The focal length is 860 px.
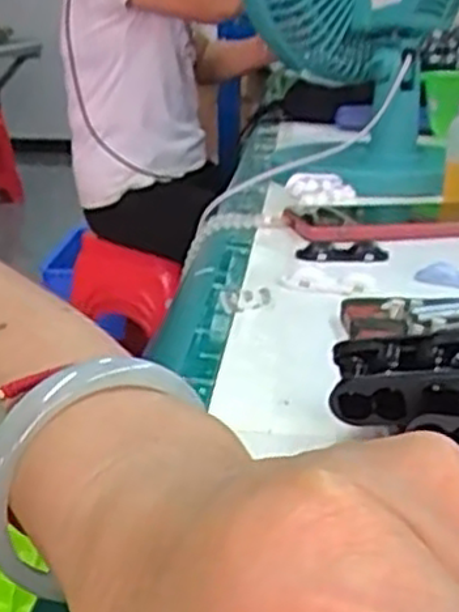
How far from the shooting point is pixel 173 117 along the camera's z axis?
75.51 inches

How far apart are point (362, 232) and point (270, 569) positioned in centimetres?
54.5

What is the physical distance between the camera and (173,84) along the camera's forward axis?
1.873 metres

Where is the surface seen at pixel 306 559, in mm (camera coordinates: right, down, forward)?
(9, 29, 95)

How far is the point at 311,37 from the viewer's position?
2.802ft

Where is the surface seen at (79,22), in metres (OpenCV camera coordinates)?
(-0.296, -0.549, 1.802)

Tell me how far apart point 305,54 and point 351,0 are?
103 mm

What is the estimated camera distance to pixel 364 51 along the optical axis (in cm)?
86.2

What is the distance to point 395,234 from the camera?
639 mm

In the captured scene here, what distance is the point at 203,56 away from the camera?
2.091m

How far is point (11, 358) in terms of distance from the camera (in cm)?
21.7

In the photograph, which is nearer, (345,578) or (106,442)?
(345,578)

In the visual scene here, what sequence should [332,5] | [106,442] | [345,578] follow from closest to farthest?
[345,578]
[106,442]
[332,5]

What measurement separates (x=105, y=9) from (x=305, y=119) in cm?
58.5

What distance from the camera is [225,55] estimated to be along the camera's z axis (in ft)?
6.601

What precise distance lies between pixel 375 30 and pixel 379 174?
0.141 meters

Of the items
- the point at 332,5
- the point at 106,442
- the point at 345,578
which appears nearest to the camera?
the point at 345,578

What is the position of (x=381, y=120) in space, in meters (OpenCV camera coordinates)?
(0.149, -0.177, 0.872)

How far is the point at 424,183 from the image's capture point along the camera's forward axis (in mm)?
785

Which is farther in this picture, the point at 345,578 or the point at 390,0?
the point at 390,0

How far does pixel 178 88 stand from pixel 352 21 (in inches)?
41.73

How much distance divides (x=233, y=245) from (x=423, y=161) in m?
0.262
